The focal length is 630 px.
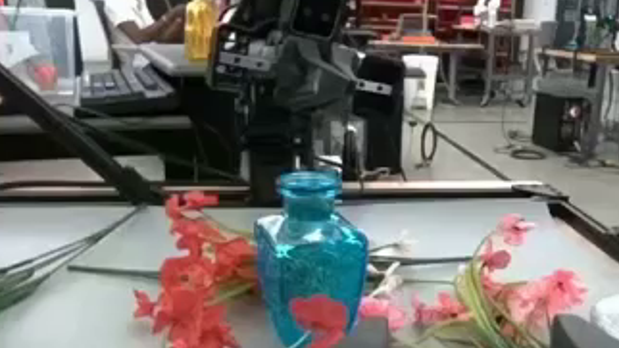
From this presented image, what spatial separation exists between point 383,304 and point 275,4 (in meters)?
0.31

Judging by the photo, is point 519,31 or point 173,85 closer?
point 173,85

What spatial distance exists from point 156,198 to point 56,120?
13.7 cm

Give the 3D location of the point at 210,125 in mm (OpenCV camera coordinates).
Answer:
(-170, -82, 1170)

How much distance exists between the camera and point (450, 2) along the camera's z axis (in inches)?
215.13

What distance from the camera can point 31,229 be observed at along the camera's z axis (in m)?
0.72

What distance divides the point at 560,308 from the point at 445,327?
9.8 cm

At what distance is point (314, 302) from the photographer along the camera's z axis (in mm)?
380

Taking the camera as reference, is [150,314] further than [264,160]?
No

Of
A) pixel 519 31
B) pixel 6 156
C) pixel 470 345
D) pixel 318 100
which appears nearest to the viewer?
pixel 470 345

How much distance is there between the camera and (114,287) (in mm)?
570

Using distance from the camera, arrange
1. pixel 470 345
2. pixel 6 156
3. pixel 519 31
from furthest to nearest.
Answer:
1. pixel 519 31
2. pixel 6 156
3. pixel 470 345

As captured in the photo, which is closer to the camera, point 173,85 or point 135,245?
point 135,245

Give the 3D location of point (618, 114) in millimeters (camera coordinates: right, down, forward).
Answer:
(2784, -554, 5301)

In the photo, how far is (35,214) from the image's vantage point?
772 mm

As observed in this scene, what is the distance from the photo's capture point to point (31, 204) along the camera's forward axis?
2.670 feet

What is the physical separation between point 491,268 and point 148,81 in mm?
922

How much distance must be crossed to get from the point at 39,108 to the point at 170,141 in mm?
419

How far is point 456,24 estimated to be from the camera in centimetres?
551.6

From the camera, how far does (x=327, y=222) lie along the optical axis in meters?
0.43

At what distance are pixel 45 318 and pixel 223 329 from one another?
0.604 ft

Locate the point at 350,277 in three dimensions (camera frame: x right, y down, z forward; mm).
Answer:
(30, 73, 429)

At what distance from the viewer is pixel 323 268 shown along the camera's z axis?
0.42m
